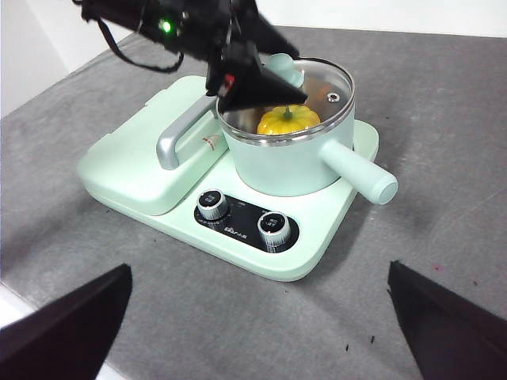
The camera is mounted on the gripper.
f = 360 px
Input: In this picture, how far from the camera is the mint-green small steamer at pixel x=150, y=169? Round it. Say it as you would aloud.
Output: forty-five centimetres
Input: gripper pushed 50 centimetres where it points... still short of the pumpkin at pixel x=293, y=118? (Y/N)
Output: N
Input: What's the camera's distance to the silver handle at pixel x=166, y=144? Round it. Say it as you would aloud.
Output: forty-three centimetres
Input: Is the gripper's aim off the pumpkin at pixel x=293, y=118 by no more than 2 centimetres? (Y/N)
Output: N
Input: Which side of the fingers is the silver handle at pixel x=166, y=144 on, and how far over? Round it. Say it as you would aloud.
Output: left by eleven centimetres
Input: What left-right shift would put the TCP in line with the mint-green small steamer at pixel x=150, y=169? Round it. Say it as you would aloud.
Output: left by fourteen centimetres
